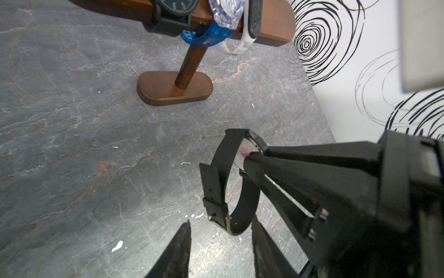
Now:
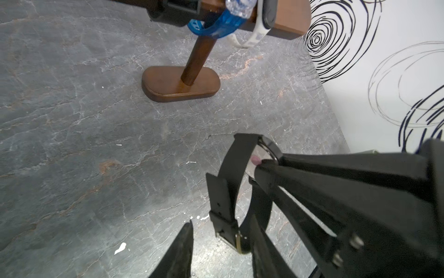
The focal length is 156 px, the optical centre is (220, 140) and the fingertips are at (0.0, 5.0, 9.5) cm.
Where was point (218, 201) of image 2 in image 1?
[210, 188]
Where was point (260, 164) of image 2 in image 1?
[248, 156]
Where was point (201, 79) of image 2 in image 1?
[194, 83]
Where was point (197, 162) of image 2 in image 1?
[191, 163]
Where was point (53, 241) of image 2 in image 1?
[52, 239]
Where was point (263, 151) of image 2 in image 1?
[251, 145]
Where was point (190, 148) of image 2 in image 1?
[185, 149]
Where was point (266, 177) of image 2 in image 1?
[253, 166]
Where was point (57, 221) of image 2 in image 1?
[56, 221]
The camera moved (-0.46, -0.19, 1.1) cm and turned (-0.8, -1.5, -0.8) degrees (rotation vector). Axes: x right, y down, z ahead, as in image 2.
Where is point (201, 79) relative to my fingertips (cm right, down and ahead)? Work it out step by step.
Match in image 1: (194, 83)
Lens distortion: small
Without the rotation = (194, 83) rotated by (0.8, 1.5, 0.8) degrees = (199, 80)
Parallax in x = 199 - 201 = -2 px, too small to triangulate
Depth by eye: about 25.3 cm
Right of the camera: about -3.1 cm
Down from the camera: about -9.2 cm
Offset = (right, down, depth) - fingertips = (-3.1, -9.2, 25.3) - (0.0, 5.0, 9.5) = (-3.1, -14.2, 15.8) cm
Between the fingers? no
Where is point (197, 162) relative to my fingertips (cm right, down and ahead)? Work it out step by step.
Match in image 1: (191, 163)
Lens distortion: small
Without the rotation = (191, 163) rotated by (0.8, 1.5, 0.8) degrees = (195, 160)
Parallax in x = 195 - 197 = -2 px, too small to triangulate
Depth by eye: about 23.0 cm
Right of the camera: about -3.5 cm
Down from the camera: about 3.1 cm
Offset = (right, down, depth) - fingertips = (-3.5, 3.1, 23.0) - (0.0, 5.0, 9.5) = (-3.5, -1.9, 13.5) cm
Between the fingers? no
